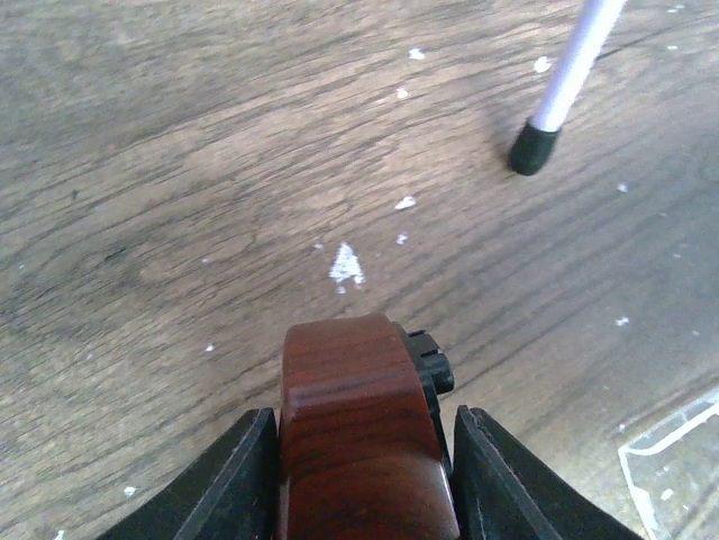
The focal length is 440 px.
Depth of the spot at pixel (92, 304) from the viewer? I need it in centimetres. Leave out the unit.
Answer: 16.5
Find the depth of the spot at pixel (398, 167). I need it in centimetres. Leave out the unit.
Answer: 21.1
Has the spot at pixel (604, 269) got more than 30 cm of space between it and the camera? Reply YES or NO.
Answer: NO.
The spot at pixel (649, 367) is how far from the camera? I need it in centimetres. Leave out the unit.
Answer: 25.7
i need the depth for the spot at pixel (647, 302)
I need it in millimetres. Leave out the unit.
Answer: 259
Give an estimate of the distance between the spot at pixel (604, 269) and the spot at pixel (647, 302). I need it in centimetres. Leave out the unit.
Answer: 3.8
